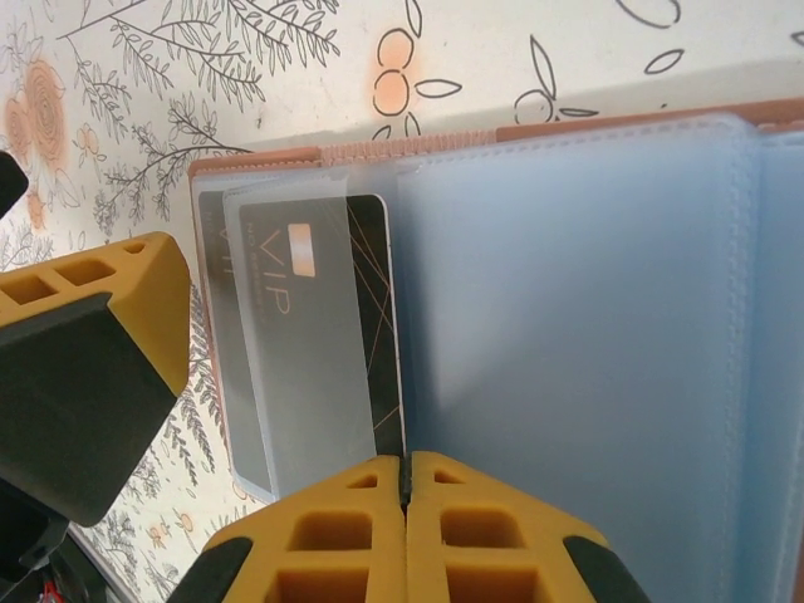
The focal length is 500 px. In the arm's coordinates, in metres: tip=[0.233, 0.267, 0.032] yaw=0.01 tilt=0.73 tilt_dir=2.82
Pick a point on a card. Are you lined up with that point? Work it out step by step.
Card: pixel (314, 314)
Where the gripper would land if lowered straight down: (445, 453)
Gap right in the picture ≈ -0.031 m
Gap up in the picture ≈ 0.027 m
Picture right, in the arm's axes = (cos(yaw), sin(yaw)) = (cos(0.01), sin(0.01)) = (1.000, 0.010)
Picture up, in the arm's axes = (-sin(yaw), cos(yaw)) = (-0.010, 1.000)
Move = gap right * picture right + gap up * picture up = -0.031 * (1.000, 0.010) + 0.027 * (-0.010, 1.000) = (-0.031, 0.027) m
New position = tip + move = (0.233, 0.267) + (-0.031, 0.027) = (0.202, 0.294) m
Length of the move = sqrt((-0.031)^2 + 0.027^2) = 0.041 m
Lined up (within 0.02 m)? 0.041 >= 0.02, so no
